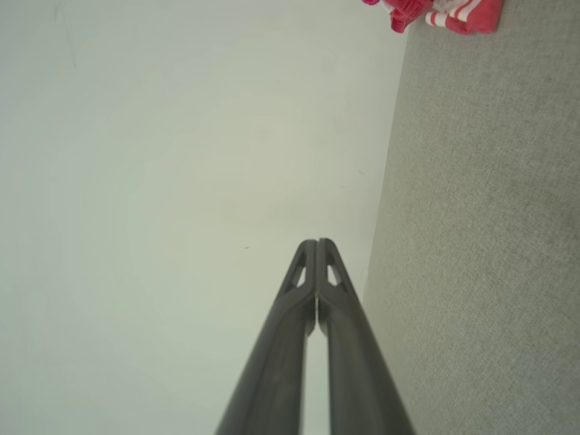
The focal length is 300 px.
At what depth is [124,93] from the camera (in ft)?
1.703

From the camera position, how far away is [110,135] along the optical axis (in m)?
0.537

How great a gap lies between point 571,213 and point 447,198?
0.119 metres

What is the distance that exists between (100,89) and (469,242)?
578 millimetres

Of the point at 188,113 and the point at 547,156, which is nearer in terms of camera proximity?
the point at 547,156

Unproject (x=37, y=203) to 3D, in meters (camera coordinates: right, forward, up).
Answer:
(-0.446, 0.569, 0.023)

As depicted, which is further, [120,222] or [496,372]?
[120,222]

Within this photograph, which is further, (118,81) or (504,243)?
(118,81)

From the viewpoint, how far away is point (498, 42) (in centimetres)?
18.5

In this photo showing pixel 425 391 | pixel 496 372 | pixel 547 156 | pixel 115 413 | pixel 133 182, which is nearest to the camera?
pixel 547 156

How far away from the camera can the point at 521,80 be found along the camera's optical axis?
16.3 centimetres

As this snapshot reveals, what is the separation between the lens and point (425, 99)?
304mm

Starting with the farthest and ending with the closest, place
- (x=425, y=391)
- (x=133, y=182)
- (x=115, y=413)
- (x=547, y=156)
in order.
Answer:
(x=115, y=413), (x=133, y=182), (x=425, y=391), (x=547, y=156)

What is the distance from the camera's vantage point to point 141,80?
0.512 m

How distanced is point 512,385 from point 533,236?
91mm

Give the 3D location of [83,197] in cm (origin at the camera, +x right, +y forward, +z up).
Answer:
(-36.5, 56.8, 3.3)

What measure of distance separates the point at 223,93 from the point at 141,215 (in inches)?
10.52

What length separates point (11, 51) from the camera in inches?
19.62

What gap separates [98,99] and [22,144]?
156 mm

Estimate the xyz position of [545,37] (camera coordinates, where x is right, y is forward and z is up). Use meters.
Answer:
(0.137, 0.145, 0.098)

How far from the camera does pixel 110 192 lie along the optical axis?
1.856 feet

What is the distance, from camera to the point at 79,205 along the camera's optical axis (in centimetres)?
57.3

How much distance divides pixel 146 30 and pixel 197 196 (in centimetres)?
26.2
